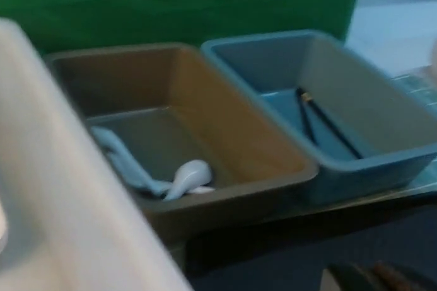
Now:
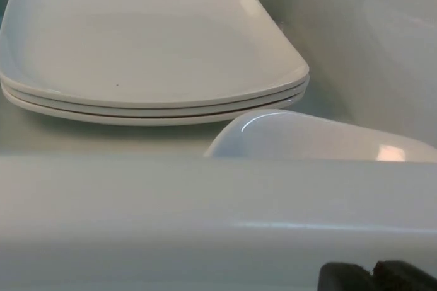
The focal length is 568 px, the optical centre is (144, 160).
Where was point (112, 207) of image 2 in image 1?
out of view
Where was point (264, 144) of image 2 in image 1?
out of view
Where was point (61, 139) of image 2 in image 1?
out of view
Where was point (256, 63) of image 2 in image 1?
out of view
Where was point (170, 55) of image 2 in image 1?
out of view
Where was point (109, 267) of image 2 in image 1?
out of view
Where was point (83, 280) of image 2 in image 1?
out of view
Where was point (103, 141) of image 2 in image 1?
out of view
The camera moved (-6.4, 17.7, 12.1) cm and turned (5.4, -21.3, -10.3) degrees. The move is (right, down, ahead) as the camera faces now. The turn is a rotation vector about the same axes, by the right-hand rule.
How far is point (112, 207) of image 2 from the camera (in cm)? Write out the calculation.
In image 1: out of view, so can't triangulate
Estimated depth ≈ 13.0 cm
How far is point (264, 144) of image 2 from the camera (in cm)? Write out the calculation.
In image 1: out of view, so can't triangulate
Estimated depth ≈ 32.4 cm
